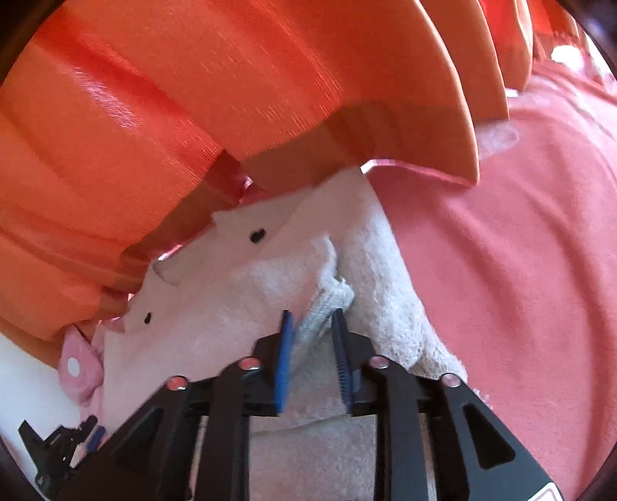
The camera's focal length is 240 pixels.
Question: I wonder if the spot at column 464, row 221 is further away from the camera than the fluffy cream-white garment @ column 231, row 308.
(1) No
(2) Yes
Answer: (1)

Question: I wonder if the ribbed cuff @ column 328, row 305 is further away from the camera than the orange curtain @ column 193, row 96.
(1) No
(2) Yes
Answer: (1)

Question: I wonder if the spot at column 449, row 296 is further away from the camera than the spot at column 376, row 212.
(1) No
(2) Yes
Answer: (1)

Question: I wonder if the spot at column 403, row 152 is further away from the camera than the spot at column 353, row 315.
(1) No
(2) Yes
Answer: (2)

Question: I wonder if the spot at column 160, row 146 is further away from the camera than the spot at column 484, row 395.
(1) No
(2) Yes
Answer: (2)

